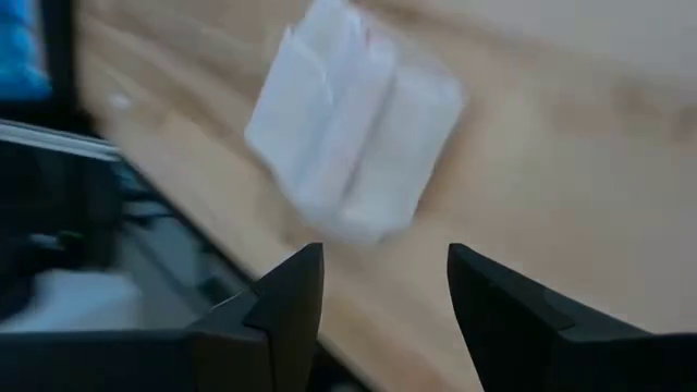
Q: What is the two-direction offset between the gripper axis and the bandage @ x=354, y=130? In inches, please.
A: left: 0.4, up: 1.1
Q: find the forward offset of the bandage @ x=354, y=130 from the fingertips along the tool axis
In inches, please.
A: 2.8
